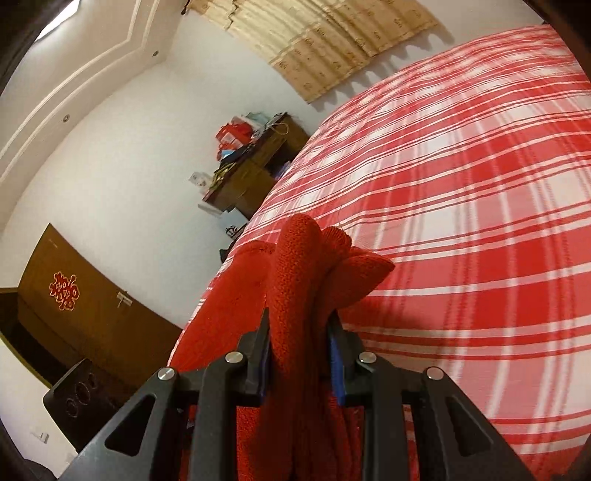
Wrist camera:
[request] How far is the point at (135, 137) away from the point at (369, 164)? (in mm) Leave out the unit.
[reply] 2490
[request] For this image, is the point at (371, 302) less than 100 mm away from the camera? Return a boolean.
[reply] False
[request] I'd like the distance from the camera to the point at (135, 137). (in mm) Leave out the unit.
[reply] 1689
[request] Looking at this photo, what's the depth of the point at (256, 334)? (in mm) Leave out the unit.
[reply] 93
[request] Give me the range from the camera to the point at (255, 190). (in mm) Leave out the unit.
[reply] 1860
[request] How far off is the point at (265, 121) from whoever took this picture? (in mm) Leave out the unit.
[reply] 2279
